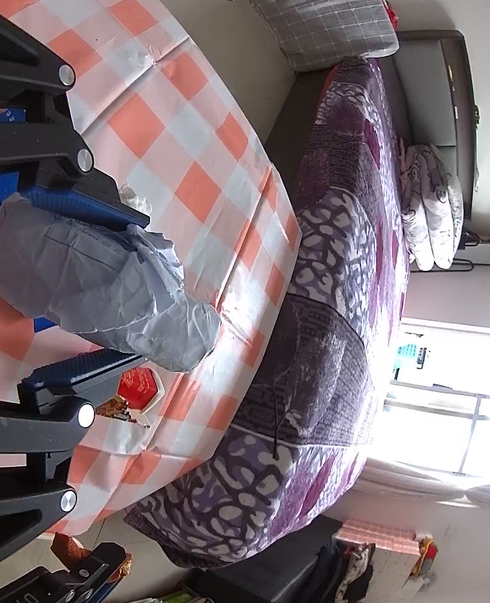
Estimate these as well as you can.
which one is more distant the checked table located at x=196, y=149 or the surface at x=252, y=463 The surface at x=252, y=463.
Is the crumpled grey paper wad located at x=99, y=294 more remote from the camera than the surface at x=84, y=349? No.
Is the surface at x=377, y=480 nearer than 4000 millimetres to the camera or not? Yes.
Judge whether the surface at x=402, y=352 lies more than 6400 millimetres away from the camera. No.
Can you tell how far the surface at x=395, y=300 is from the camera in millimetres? Approx. 1357 millimetres.
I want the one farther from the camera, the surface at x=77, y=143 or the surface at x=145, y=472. The surface at x=145, y=472.
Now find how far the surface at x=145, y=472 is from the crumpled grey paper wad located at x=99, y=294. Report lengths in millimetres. Approx. 350 millimetres.
